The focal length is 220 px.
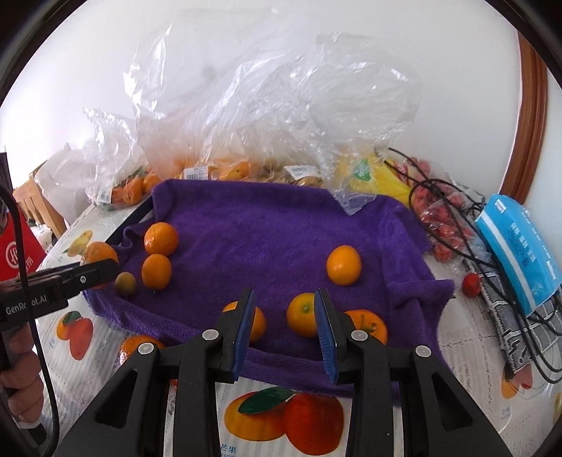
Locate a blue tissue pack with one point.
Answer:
(516,243)

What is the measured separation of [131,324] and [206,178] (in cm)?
22.3

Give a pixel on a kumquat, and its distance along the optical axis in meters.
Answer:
[303,315], 0.141 meters

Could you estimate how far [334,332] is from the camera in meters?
0.077

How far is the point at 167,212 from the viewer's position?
275mm

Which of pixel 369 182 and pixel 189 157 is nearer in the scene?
pixel 369 182

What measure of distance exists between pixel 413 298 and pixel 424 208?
0.142 m

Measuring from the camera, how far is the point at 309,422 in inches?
4.27

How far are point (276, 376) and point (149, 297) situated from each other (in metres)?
0.147

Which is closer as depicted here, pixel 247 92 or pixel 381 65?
pixel 381 65

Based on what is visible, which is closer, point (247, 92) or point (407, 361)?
point (407, 361)

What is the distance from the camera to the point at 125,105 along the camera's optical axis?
0.325 m

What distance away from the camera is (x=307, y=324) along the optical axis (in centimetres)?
14.0

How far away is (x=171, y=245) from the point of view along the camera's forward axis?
213mm

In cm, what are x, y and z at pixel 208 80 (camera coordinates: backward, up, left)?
(-17.4, 16.9, 8.1)

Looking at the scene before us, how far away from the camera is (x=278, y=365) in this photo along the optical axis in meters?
0.114

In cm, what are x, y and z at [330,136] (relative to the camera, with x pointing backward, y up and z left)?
(-16.4, 8.6, -3.8)

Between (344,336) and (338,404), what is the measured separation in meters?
0.091

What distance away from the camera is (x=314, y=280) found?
0.648 ft
